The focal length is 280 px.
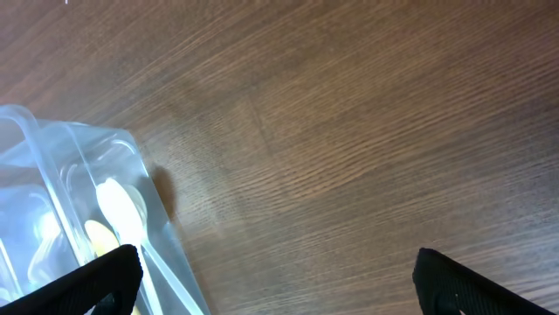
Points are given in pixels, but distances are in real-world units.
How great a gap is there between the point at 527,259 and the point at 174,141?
291 mm

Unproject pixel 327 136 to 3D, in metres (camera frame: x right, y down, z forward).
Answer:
(0.040, -0.015, 0.226)

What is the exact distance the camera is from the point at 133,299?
0.091m

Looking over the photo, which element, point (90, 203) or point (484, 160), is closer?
point (484, 160)

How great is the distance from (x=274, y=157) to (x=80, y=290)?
7.09 inches

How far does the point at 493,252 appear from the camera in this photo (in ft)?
0.659

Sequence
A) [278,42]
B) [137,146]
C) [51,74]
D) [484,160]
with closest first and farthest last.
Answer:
[484,160], [278,42], [137,146], [51,74]

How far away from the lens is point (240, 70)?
0.793 ft

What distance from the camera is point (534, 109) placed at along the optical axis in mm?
189

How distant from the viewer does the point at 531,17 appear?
18.6 cm

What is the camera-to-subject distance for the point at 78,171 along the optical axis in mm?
293

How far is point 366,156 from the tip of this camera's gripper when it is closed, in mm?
147

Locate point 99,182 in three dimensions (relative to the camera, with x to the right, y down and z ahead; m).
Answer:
(-0.182, 0.027, 0.287)

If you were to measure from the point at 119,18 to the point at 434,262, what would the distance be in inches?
12.56

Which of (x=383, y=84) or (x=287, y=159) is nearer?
(x=383, y=84)

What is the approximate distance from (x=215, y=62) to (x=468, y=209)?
0.231 meters

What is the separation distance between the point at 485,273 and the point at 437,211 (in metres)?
0.055

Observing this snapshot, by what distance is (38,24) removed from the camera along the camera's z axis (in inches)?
11.71

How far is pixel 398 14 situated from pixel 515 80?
9.2cm

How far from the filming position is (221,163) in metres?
0.252

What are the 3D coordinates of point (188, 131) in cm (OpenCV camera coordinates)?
(-8.1, -2.2, 25.9)

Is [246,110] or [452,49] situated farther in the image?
[246,110]

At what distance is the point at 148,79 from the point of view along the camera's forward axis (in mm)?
266

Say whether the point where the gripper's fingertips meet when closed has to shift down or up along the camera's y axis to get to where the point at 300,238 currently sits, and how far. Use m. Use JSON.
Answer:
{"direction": "down", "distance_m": 0.034}

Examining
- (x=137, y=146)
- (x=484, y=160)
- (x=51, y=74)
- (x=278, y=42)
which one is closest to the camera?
(x=484, y=160)

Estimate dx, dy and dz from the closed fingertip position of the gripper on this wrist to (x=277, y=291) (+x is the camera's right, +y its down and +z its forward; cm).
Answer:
(0.0, 8.3, 15.1)

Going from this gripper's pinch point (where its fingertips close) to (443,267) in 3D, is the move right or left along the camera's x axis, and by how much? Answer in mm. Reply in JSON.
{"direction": "right", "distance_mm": 47}
